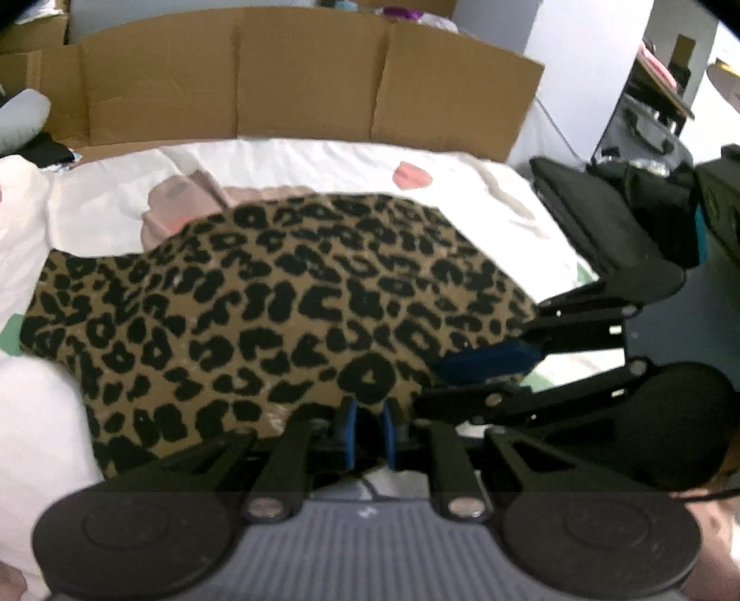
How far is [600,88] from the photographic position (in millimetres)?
388

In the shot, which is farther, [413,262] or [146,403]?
[413,262]

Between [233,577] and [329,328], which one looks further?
[329,328]

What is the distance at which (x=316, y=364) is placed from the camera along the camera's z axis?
17.4 cm

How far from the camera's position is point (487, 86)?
0.386 metres

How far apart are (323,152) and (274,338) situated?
310 mm

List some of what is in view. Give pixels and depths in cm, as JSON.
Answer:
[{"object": "cardboard wall", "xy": [305, 78], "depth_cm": 37.8}, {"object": "leopard cloth", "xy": [277, 304], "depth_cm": 18.7}]

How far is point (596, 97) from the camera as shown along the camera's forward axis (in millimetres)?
405

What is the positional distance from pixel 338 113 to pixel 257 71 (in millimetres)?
137

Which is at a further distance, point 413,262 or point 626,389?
point 413,262

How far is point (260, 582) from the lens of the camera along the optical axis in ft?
0.125

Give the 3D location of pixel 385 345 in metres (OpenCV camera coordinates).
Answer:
(0.009, 0.013, 0.187)

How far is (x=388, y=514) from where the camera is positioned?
5.6 centimetres

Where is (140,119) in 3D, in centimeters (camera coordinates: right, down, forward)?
(-36.6, -32.3, 38.7)

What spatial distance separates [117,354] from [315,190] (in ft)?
0.804

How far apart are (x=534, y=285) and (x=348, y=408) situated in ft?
0.803

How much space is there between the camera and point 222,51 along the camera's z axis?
0.342 m

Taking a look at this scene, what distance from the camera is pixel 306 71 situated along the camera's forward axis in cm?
37.0
